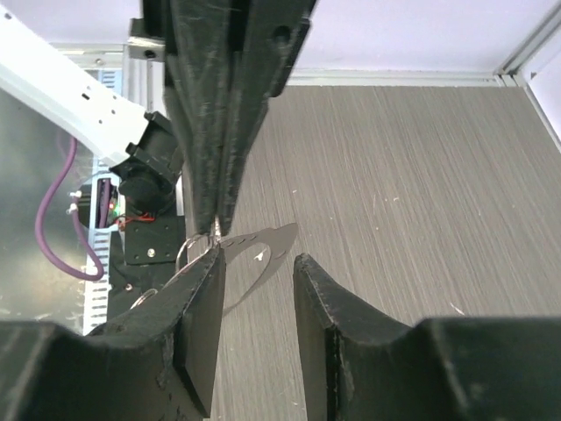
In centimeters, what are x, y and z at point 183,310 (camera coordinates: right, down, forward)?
(-2.3, 2.3, 8.7)

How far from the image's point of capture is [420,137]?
27.08 inches

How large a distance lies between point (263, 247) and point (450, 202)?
1.066ft

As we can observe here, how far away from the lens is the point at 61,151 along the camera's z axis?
0.546 meters

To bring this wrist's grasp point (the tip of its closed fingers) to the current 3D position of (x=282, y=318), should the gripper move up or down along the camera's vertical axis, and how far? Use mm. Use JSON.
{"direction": "down", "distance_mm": 122}

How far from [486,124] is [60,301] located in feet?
2.527

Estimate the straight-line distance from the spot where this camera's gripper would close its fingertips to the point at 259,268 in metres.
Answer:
0.380

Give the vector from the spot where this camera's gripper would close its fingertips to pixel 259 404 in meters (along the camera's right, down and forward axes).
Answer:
(-0.017, 0.211, 0.297)

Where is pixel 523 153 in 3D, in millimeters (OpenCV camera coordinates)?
(450, -104, 716)

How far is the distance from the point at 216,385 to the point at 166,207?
23.8 centimetres

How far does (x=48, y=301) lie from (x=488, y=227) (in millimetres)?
651

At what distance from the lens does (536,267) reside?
1.988 feet

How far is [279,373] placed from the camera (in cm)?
46.6

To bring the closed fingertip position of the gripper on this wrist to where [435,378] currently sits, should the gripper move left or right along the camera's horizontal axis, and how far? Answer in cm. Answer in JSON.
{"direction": "right", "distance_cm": 2.3}

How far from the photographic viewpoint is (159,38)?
0.176 m

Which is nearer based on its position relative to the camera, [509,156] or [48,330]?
[48,330]

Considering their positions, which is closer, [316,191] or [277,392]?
[277,392]

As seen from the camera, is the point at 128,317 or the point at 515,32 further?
the point at 515,32

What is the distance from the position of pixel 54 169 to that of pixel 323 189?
1.312 feet

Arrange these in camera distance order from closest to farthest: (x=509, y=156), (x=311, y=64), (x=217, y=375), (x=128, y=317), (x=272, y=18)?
(x=128, y=317) → (x=272, y=18) → (x=217, y=375) → (x=509, y=156) → (x=311, y=64)

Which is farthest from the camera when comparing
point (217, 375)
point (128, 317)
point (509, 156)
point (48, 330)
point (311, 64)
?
point (311, 64)

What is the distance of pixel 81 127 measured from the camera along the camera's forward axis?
37.4cm

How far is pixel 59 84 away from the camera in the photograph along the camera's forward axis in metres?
0.351

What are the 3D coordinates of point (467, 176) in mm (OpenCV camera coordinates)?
(323, -58, 666)

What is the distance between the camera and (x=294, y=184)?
1.952ft

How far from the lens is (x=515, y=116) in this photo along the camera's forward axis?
0.759 meters

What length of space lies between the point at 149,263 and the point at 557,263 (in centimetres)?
62.8
